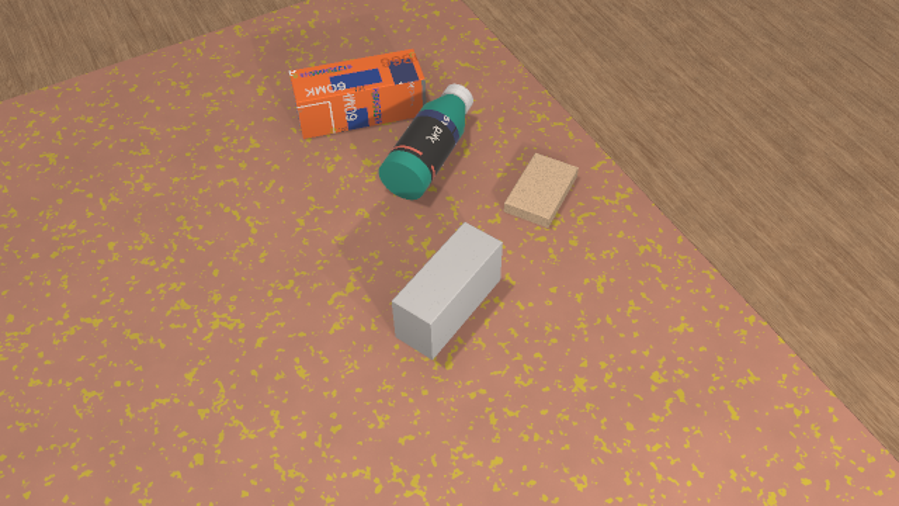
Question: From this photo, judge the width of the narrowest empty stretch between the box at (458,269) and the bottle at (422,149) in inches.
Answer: 3

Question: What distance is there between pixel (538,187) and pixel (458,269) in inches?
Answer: 6

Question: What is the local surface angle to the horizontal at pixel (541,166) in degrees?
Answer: 0

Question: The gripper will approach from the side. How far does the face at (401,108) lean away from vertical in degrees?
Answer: 0

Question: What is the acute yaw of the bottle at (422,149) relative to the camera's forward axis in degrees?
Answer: 26

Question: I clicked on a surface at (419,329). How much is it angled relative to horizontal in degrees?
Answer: 90

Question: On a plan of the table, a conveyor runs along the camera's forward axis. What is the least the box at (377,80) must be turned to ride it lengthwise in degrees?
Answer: 76

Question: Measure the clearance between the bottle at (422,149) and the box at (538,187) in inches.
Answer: 3

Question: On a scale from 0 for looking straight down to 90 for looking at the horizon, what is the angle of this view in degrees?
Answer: 38

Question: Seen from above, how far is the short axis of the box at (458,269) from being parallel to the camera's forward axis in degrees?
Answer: 54

